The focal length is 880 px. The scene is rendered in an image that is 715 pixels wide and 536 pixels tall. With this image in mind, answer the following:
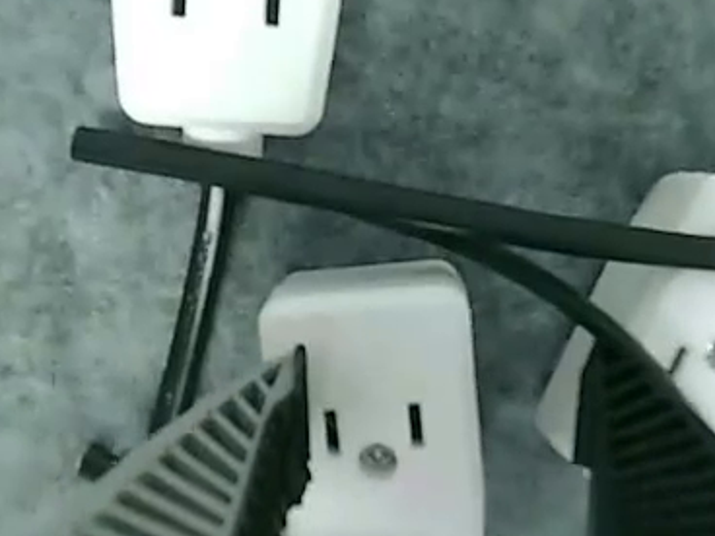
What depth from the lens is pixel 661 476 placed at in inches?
3.81

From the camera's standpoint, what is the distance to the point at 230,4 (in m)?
0.12

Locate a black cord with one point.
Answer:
[494,218]

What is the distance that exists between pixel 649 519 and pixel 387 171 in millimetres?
80

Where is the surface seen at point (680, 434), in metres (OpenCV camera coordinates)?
(0.037, 0.019, 0.102)

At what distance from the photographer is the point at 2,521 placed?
16.4 centimetres

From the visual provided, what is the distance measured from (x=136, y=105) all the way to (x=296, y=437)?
0.05 meters

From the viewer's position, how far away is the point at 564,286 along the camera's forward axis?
0.447 feet

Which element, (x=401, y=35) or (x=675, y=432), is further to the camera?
(x=401, y=35)

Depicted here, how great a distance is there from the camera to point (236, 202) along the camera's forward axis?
0.15m

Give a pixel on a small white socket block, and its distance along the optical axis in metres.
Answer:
(368,459), 0.141 metres

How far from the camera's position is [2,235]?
0.15 m

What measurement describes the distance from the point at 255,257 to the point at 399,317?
3.0 cm

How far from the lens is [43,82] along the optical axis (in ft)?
0.45

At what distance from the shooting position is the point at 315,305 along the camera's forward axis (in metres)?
0.13

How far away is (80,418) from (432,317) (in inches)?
2.64

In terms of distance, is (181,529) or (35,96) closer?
(181,529)

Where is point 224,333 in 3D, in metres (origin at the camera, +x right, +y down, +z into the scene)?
(-0.023, 0.011, 0.153)
